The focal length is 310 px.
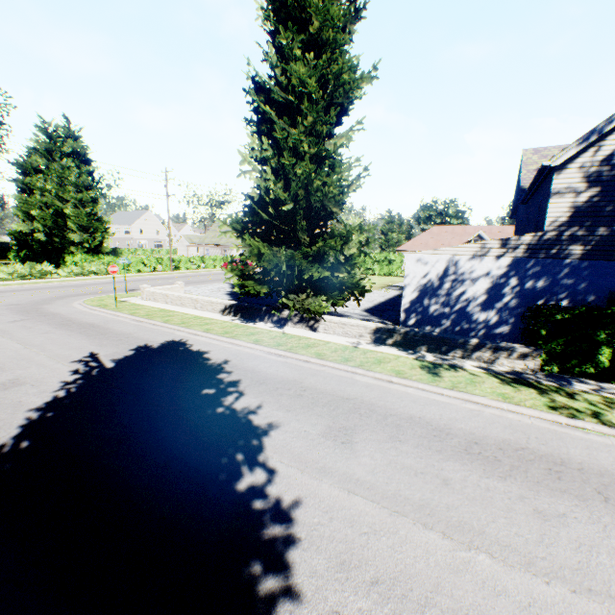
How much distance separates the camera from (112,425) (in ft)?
20.6

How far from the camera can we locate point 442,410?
7.27 m

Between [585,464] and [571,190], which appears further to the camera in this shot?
[571,190]

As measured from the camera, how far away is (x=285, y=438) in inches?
237

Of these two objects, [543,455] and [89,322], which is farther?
[89,322]

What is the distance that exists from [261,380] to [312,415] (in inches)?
88.9

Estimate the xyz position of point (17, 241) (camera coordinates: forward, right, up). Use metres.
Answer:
(46.88, -44.17, 10.03)

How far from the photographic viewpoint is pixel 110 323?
14.0 meters

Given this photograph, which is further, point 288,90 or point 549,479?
point 288,90

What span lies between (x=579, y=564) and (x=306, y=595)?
337 centimetres

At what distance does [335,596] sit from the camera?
131 inches

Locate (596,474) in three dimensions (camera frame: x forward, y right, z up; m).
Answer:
(5.31, 4.99, -2.88)

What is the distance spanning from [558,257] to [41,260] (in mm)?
55158

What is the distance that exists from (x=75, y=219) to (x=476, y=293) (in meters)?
45.1

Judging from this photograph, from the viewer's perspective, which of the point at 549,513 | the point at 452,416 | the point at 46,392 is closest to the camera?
the point at 549,513

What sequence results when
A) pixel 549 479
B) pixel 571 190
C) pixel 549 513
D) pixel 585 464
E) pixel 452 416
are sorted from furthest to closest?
1. pixel 571 190
2. pixel 452 416
3. pixel 585 464
4. pixel 549 479
5. pixel 549 513

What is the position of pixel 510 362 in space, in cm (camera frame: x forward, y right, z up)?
(977, 645, -175)

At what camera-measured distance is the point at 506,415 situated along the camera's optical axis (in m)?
7.15

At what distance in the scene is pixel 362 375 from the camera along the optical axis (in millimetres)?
9156

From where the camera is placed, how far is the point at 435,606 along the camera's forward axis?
326cm

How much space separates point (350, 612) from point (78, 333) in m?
13.4

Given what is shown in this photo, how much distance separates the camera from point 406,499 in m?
4.65

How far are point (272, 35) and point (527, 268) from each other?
13819 millimetres
